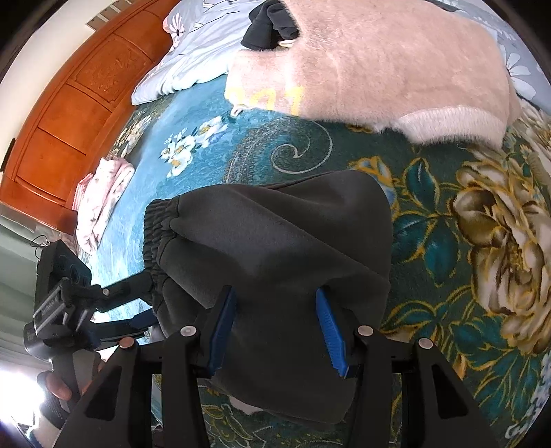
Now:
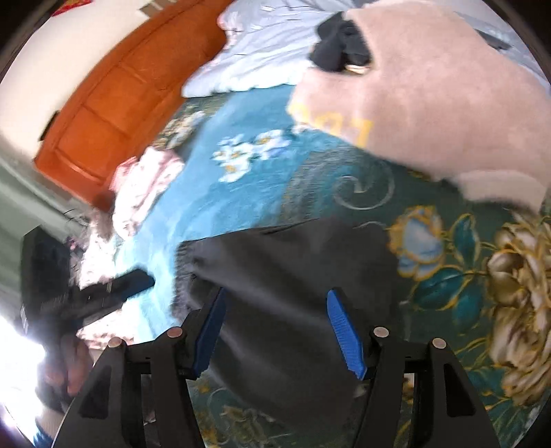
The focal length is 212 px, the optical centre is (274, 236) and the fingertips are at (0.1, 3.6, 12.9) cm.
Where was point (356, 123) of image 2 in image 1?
[289, 93]
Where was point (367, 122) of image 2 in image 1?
[300, 89]
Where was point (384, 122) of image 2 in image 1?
[316, 85]
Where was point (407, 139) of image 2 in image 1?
[341, 96]
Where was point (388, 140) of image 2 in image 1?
[322, 101]
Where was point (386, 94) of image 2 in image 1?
[315, 59]
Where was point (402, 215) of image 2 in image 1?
[345, 170]
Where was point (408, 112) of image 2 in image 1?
[339, 71]
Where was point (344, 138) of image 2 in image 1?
[279, 110]
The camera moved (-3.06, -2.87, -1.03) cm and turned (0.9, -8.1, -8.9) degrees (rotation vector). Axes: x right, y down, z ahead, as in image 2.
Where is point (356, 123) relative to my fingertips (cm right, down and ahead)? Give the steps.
Match in image 1: (289, 93)
Lens distortion: too large to triangulate
Depth by eye ≈ 25.1 cm
Right of the camera ≈ 11.5 cm
Down from the camera ≈ -15.8 cm
Offset = (right, down, depth) - fingertips = (11.5, -15.8, 25.1) - (0.1, 3.6, 12.9) = (11.4, -19.4, 12.2) cm
Is that point where the fingertips would close? no
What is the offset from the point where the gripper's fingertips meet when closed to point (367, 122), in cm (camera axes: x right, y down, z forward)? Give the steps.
Match in image 1: (300, 89)
Lens distortion: too large to triangulate
Depth by eye ≈ 23.4 cm
Right of the camera ≈ 12.5 cm
Down from the camera ≈ -15.3 cm
Offset = (right, down, depth) - fingertips = (12.5, -15.3, 23.4) - (0.1, 3.6, 12.9) = (12.4, -18.9, 10.5) cm
Is that point where the fingertips would close? no
